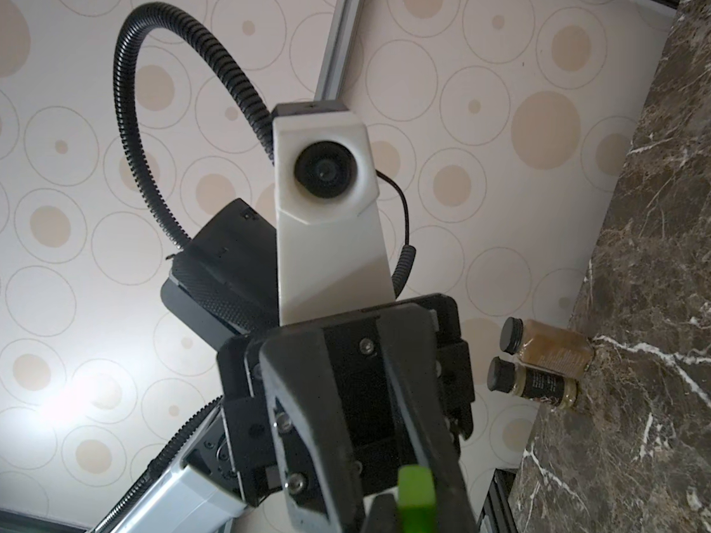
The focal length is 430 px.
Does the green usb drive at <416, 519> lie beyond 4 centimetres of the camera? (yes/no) yes
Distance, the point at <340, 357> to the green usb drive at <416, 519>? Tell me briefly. They're about 8.5 centimetres apart.
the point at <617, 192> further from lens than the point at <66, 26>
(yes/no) no
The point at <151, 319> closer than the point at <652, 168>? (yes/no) no
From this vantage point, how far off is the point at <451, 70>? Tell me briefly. That's 60.0 centimetres.
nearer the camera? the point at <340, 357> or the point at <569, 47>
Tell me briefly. Going with the point at <340, 357>.
